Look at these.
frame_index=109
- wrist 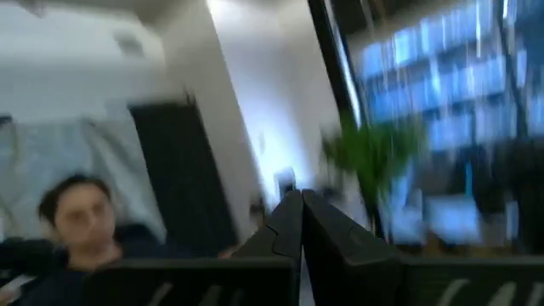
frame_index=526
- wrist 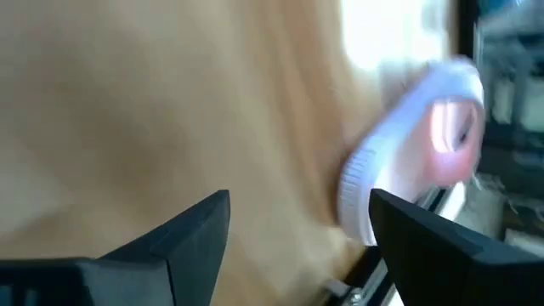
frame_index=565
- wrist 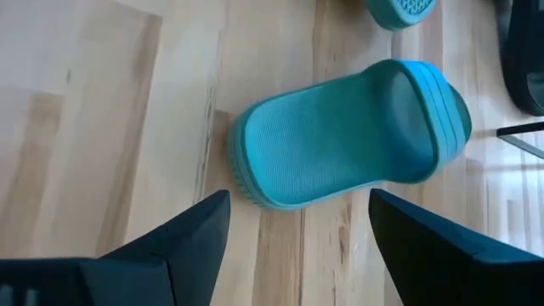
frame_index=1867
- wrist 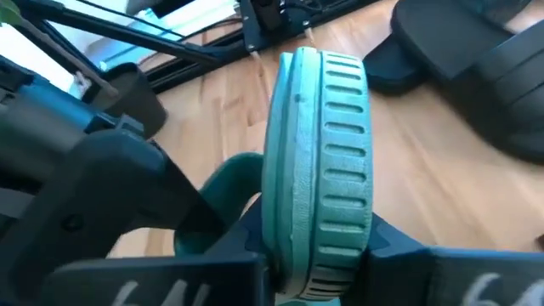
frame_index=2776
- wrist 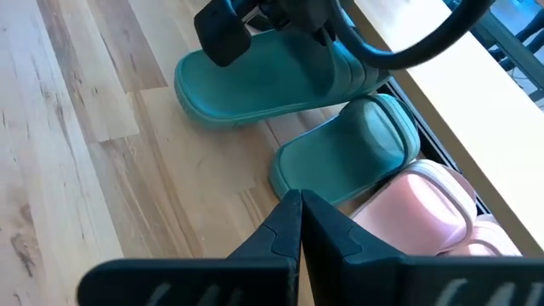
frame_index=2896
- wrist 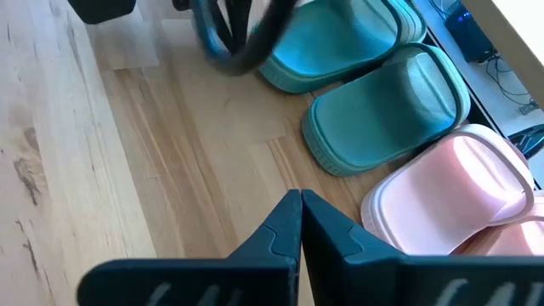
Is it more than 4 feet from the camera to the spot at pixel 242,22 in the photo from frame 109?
yes

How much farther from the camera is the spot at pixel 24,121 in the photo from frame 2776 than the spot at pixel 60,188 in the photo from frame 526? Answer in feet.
0.4 feet

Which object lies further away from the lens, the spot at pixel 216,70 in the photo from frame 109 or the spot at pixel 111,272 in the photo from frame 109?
the spot at pixel 216,70 in the photo from frame 109

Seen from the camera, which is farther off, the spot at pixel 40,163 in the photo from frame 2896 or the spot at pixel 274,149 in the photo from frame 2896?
the spot at pixel 274,149 in the photo from frame 2896

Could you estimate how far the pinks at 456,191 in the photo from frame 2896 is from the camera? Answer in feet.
0.9 feet

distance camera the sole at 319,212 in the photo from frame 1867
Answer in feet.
0.2 feet

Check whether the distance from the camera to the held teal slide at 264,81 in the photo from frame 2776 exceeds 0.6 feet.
yes

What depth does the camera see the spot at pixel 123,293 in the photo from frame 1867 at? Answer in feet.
0.1 feet

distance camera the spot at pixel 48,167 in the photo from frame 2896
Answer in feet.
0.5 feet

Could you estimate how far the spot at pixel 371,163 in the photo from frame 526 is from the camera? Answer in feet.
0.7 feet

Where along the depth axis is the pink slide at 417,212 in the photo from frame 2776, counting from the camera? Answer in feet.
1.0 feet

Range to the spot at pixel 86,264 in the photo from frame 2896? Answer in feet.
0.5 feet

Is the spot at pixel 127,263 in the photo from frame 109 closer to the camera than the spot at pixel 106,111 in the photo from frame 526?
yes

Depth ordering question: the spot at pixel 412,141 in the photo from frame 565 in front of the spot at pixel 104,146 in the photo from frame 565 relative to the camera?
no

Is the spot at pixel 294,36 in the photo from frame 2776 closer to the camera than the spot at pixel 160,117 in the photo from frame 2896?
no

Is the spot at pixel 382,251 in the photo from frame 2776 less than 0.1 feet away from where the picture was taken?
no

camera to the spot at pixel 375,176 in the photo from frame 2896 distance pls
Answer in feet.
0.9 feet

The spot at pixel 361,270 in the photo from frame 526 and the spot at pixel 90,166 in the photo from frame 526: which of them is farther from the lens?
the spot at pixel 361,270 in the photo from frame 526

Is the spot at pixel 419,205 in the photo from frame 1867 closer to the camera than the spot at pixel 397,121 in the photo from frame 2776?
yes

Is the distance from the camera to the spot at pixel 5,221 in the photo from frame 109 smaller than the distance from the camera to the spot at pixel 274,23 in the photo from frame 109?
yes

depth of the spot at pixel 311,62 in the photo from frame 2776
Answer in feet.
0.9 feet

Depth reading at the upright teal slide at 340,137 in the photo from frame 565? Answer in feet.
0.7 feet

